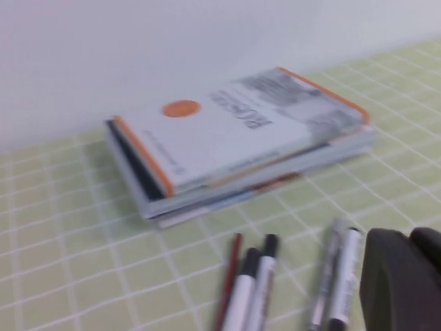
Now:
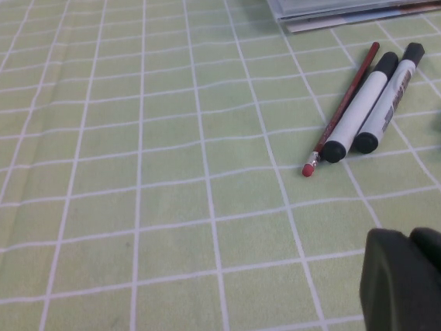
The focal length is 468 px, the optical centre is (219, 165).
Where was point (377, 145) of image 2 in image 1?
out of view
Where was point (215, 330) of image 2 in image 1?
out of view
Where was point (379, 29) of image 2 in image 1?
[239, 213]
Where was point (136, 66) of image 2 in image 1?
[8, 295]
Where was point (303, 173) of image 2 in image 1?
out of view
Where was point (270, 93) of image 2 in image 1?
[150, 310]
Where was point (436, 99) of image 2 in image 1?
[299, 294]
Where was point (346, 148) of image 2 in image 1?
out of view
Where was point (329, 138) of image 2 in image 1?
out of view
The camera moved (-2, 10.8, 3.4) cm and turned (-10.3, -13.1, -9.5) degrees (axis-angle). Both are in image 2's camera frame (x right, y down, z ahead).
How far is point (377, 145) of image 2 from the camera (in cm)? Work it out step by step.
Same point in image 1: out of view, so can't triangulate
Depth by eye ≈ 32.1 cm
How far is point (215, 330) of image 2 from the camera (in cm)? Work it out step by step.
Same point in image 1: out of view, so can't triangulate
Depth by eye ≈ 24.1 cm
